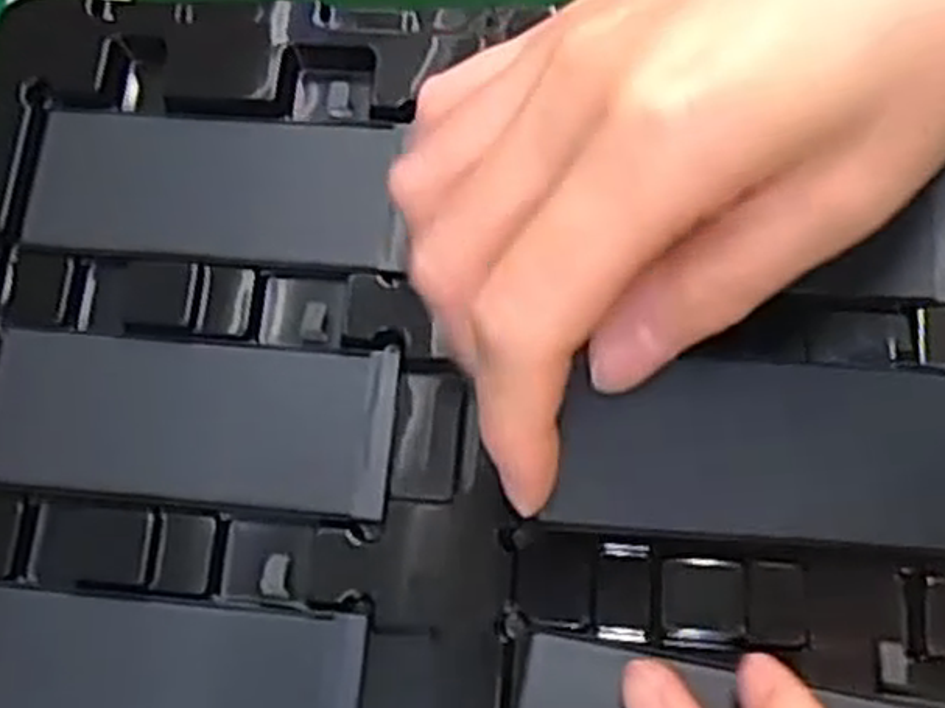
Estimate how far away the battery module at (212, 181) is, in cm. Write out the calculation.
Edge pixels: (27, 200), (400, 220)
Actual span ~ 9.1 cm
Apparent span = sqrt((400 - 27)**2 + (220 - 200)**2) = 374 px
Focal length ~ 1140 px
Distance from the camera = focal length * actual span / apparent span = 1140 * 9.1 / 374 = 27.7 cm
